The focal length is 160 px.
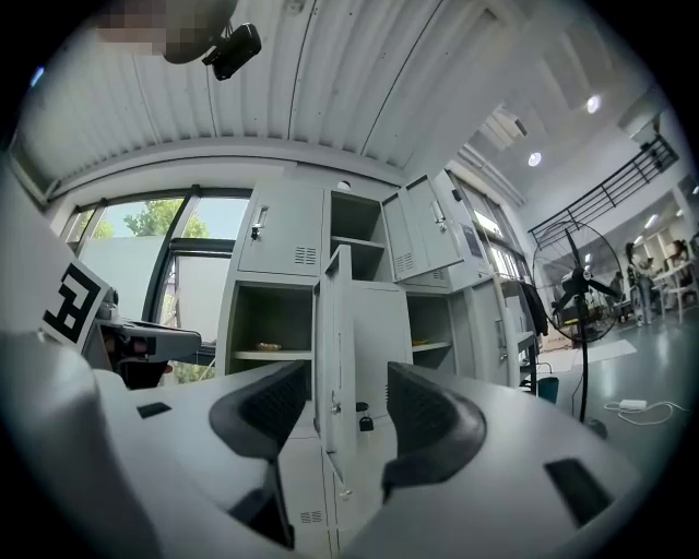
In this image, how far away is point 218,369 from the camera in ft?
1.127

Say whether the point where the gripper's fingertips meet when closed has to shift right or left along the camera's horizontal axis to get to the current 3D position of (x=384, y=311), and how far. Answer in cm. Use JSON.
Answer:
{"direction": "right", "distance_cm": 13.4}

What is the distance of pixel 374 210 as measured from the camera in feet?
2.562

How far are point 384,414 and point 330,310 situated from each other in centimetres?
39.6

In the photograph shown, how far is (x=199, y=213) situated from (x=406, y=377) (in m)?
1.943

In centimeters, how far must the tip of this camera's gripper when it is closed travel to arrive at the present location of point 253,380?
6.0

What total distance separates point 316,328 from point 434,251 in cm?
45.3

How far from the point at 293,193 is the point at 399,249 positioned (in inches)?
18.90

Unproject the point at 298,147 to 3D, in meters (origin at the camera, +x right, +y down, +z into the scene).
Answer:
(-0.429, -1.178, 1.183)

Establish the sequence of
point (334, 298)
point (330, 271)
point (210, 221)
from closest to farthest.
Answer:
point (334, 298)
point (330, 271)
point (210, 221)

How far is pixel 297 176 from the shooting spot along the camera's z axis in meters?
1.218

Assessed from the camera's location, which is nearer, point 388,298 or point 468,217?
point 388,298

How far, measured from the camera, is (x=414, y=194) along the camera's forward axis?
2.015 feet

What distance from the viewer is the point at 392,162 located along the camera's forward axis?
1.467 m

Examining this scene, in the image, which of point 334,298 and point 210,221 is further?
point 210,221

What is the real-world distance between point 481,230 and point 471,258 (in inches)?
58.98

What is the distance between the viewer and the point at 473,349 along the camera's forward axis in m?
0.505

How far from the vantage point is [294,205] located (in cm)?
58.3

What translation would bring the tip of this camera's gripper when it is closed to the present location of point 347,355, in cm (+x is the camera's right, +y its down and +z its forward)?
(0.7, 5.7, 13.0)

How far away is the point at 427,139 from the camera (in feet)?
3.723

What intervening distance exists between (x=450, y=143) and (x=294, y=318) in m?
1.763

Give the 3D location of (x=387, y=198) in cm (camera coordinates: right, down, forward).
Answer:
(18.3, -39.1, 70.8)

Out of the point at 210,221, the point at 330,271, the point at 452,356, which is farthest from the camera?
the point at 210,221

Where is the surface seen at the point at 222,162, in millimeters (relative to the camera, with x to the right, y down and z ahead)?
(-1071, -1028, 1023)

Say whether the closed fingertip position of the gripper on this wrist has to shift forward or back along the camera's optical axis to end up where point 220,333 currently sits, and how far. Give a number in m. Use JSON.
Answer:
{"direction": "forward", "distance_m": 0.269}

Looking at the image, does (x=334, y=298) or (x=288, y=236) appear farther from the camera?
(x=288, y=236)

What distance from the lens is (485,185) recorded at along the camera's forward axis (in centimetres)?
324.6
